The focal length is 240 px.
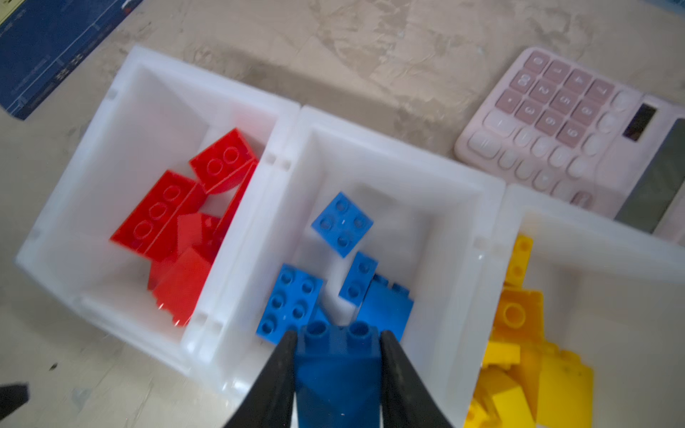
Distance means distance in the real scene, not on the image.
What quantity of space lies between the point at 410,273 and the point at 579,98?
190 mm

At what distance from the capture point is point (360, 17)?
242 millimetres

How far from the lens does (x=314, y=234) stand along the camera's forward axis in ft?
0.675

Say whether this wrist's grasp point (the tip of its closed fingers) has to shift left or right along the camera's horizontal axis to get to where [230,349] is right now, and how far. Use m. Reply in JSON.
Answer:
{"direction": "left", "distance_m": 0.061}

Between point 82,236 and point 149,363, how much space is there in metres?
0.112

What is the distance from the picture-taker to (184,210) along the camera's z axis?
0.633 ft

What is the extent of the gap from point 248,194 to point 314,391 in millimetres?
95

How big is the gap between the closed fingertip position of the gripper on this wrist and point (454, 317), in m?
0.063

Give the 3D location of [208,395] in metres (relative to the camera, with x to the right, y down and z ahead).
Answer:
(-0.104, 0.139, 0.193)

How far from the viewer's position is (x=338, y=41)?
0.239 metres

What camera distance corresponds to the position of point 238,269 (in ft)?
0.422

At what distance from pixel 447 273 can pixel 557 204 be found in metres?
0.064

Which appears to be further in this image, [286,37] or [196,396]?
[286,37]

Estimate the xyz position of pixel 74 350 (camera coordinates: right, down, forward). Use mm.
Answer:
(-226, 113, 206)

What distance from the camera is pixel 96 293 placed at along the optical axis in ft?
0.566

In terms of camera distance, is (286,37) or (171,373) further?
(286,37)

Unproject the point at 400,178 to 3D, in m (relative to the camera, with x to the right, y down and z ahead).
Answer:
(0.040, -0.019, 0.159)

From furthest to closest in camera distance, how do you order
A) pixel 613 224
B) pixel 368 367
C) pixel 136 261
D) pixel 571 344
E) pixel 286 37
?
pixel 286 37, pixel 136 261, pixel 571 344, pixel 613 224, pixel 368 367

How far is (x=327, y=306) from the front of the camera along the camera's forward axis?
0.645 feet

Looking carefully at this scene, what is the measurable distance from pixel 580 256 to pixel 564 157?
0.245 ft

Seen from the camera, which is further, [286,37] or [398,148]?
[286,37]

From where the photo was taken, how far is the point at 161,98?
0.175m

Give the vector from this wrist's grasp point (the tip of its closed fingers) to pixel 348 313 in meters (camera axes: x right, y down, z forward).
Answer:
(0.009, 0.028, 0.101)

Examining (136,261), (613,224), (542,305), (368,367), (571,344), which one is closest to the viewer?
(368,367)

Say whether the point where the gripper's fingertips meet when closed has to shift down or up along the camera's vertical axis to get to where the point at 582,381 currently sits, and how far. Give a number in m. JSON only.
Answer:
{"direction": "down", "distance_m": 0.050}

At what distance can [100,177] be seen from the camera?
0.513ft

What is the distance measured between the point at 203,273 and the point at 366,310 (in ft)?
0.367
